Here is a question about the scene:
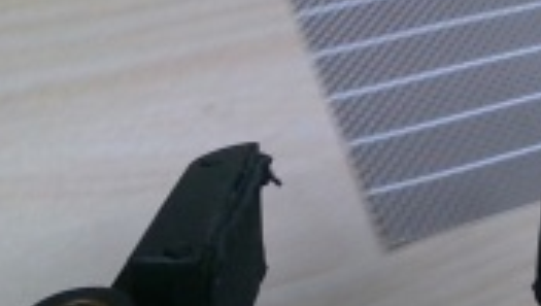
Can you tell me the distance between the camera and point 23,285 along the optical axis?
13.9 cm

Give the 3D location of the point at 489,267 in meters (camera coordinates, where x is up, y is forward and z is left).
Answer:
(-0.024, 0.136, -0.046)

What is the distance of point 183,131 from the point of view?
15.4 centimetres

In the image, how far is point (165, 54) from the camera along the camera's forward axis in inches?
6.44

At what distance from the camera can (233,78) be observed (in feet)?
0.52

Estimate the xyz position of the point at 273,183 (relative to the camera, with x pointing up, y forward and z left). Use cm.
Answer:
(-0.7, 14.7, -0.1)

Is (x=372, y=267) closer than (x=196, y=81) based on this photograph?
Yes

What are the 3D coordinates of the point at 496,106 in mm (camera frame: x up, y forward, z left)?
(11, 153, -54)

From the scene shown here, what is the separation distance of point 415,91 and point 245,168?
0.238 feet

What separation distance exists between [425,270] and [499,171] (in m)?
0.03

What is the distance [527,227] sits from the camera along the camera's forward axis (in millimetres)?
140

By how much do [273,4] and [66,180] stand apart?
0.07m

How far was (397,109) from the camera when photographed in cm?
15.4

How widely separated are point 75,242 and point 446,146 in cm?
8.3

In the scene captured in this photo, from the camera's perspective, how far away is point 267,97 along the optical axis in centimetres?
15.7

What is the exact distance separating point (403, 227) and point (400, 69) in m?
0.04

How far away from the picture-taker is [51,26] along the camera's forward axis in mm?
168

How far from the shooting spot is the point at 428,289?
13.5 centimetres

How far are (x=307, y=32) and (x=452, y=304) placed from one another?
0.07m
